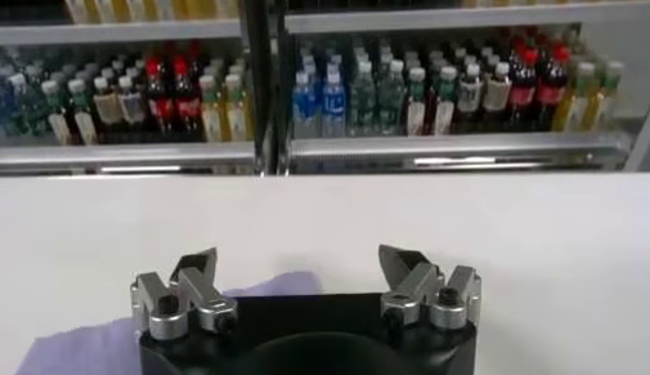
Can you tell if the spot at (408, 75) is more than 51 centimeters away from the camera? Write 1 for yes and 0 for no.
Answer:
1
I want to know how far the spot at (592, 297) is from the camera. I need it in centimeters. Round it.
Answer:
23 centimeters
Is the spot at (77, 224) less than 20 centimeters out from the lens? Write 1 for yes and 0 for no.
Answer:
0
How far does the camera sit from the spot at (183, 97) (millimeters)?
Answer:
1120 millimeters
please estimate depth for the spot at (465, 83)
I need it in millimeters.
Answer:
1105 millimeters
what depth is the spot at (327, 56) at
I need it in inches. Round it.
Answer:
49 inches
